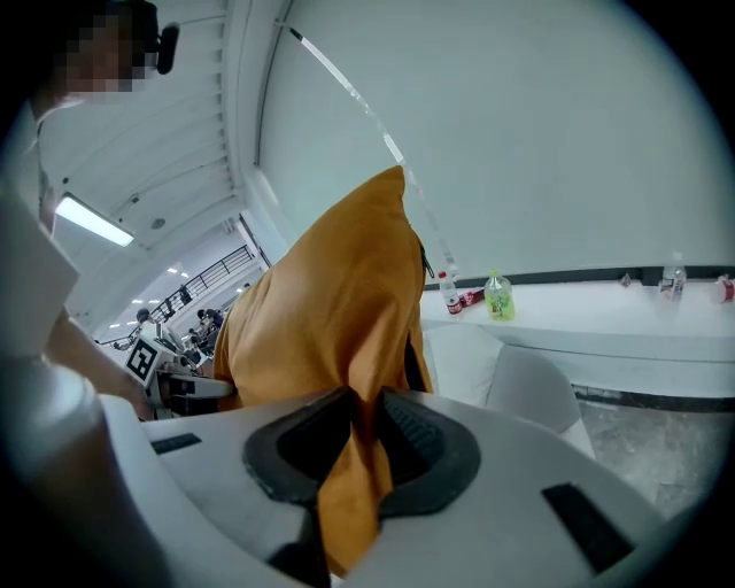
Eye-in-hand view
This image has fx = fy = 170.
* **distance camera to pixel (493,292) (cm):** 52.7
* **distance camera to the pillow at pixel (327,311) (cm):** 11.4
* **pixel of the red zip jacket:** not visible
